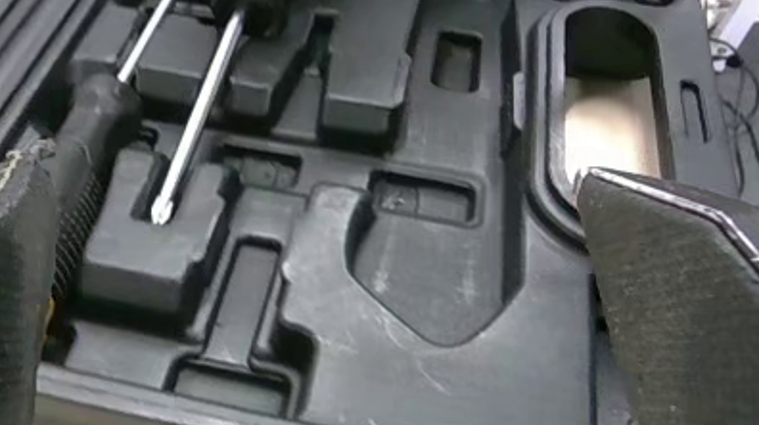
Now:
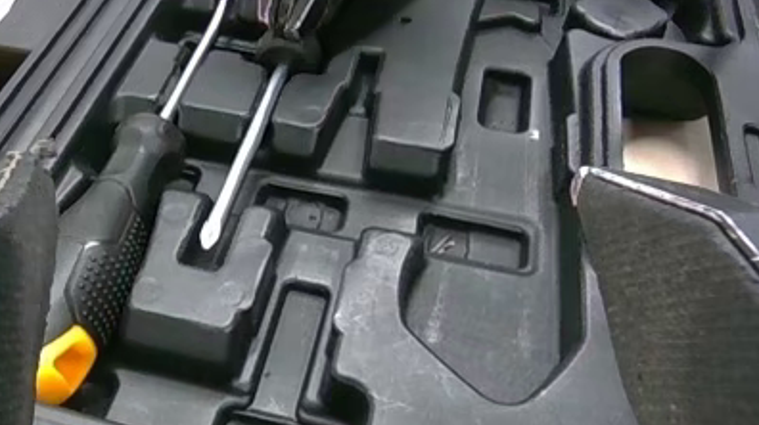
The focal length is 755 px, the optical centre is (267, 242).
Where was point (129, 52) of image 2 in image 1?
[86, 17]
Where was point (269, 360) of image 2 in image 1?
[222, 311]
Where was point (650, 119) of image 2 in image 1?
[597, 79]
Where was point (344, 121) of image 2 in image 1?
[298, 82]
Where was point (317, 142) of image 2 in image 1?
[271, 102]
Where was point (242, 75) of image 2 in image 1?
[198, 39]
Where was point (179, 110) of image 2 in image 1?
[136, 72]
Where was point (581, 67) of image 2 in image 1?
[529, 28]
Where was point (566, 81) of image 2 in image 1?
[514, 41]
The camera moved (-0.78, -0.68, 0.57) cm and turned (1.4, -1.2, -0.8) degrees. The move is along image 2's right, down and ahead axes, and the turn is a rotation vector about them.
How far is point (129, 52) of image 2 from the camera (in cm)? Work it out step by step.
Match in image 1: (86, 17)
Lens distortion: small
With the camera's turn undone = (86, 17) rotated by (-1.4, 1.2, 0.8) degrees = (107, 36)
Disparity in x = 107 - 129 = -22 px
Pixels from centre = 107 - 267 = -160 px
Depth = (focal length · move right - pixels from centre · move ahead) / disparity = (755 · (-0.78) - (-160) · 0.57) / (-22) = (-588.9 - (-91.2)) / (-22) = -497.7 / (-22) = 22.6 cm
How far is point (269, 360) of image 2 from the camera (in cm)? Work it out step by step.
Match in image 1: (222, 311)
Lens distortion: small
With the camera's turn undone = (222, 311) rotated by (-1.4, 1.2, 0.8) degrees = (237, 329)
Disparity in x = 237 - 269 = -32 px
Pixels from centre = 237 - 267 = -30 px
Depth = (focal length · move right - pixels from centre · move ahead) / disparity = (755 · (-0.78) - (-30) · 0.57) / (-32) = (-588.9 - (-17.1)) / (-32) = -571.8 / (-32) = 17.9 cm
